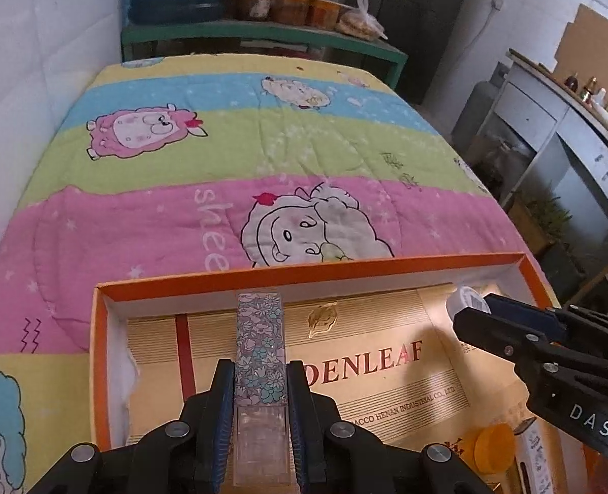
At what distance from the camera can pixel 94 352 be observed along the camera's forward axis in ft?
0.315

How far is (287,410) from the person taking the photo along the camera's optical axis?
4.02 inches

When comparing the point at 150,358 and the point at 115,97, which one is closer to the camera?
the point at 150,358

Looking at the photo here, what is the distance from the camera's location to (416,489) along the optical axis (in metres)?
0.059

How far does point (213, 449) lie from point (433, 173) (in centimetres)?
33.4

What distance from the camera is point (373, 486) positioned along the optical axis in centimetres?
5.3

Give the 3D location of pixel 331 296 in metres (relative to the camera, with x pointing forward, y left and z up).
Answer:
(0.173, -0.016, -0.027)

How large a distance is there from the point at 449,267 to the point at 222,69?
403 mm

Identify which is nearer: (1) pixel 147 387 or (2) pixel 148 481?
(2) pixel 148 481

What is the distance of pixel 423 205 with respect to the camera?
0.894 ft

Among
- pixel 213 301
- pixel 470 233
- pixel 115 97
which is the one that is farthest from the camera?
pixel 115 97

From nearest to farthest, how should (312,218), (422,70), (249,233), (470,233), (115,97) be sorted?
(249,233), (312,218), (470,233), (115,97), (422,70)

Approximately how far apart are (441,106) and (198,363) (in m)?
2.365

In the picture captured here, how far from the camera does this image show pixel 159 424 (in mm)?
109

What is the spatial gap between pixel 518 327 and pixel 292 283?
118 millimetres

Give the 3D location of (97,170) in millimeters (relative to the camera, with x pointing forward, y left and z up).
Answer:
(209, 163, 68)

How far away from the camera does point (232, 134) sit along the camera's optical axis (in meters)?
0.275

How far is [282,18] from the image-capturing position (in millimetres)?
719

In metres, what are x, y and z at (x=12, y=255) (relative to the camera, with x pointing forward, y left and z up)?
(0.144, 0.194, 0.002)

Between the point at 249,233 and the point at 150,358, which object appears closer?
the point at 150,358

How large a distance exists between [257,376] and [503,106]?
151.1 cm

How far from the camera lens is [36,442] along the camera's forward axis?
8.3 centimetres

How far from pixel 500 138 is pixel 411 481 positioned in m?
1.577
